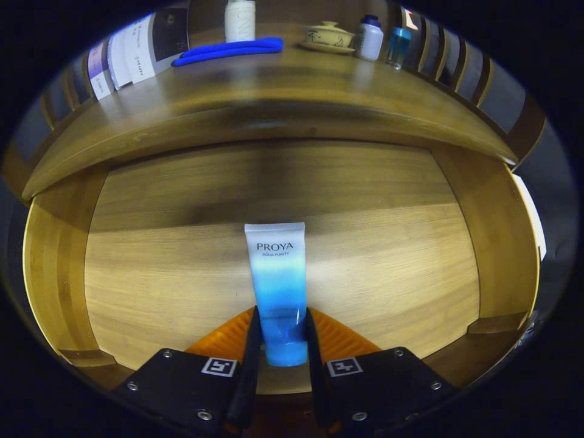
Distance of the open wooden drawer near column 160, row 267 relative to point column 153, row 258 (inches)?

In the real scene, point column 153, row 258 and the open wooden drawer near column 160, row 267 are separated by 0.5 in, point to point.

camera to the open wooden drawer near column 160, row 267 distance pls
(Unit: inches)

The distance between the lens and the open wooden drawer near column 160, row 267 is 5.8 in.

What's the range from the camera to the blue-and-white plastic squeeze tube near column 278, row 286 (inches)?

The z-distance from the camera to the blue-and-white plastic squeeze tube near column 278, row 286 is 4.7 in.

